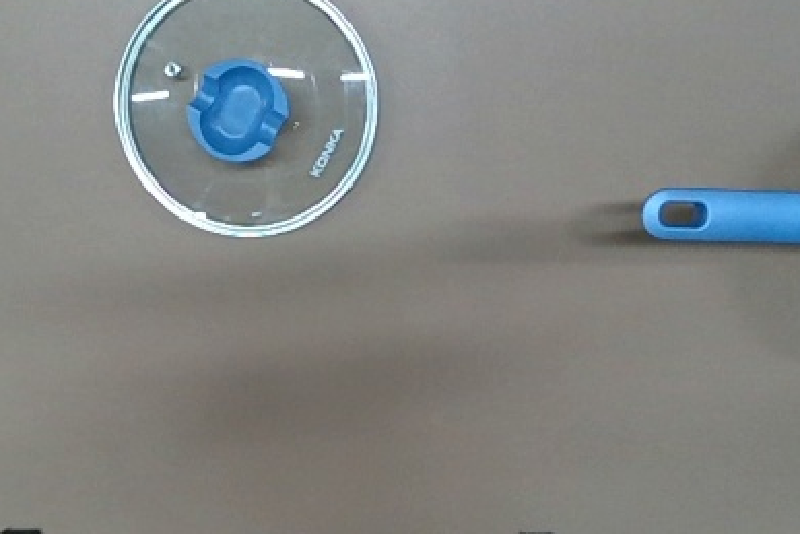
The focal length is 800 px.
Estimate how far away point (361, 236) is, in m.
0.544
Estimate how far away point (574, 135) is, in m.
0.532
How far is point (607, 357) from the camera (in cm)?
56.2
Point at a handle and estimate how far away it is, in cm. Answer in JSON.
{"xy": [679, 215], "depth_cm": 45.8}
